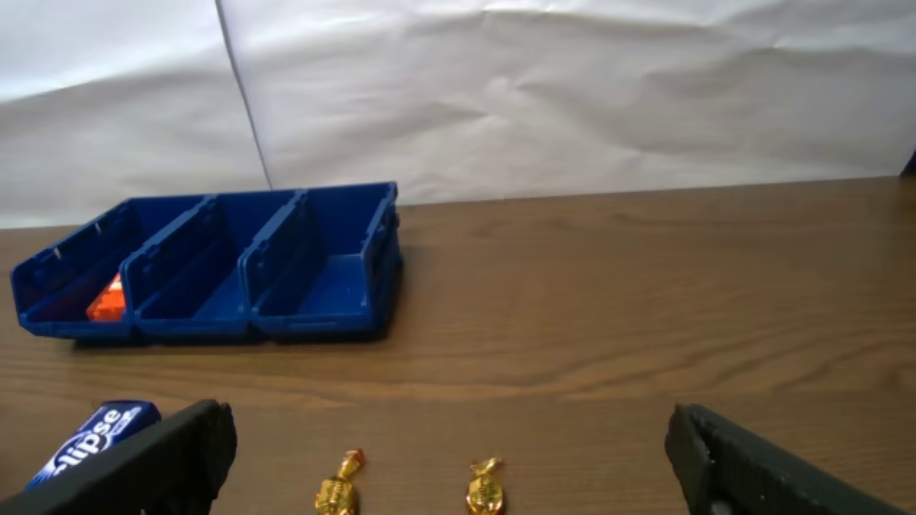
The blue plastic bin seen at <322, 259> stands 3 in high.
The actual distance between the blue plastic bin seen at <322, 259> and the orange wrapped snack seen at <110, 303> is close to 7 in.
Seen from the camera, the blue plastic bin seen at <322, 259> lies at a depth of 19 in.
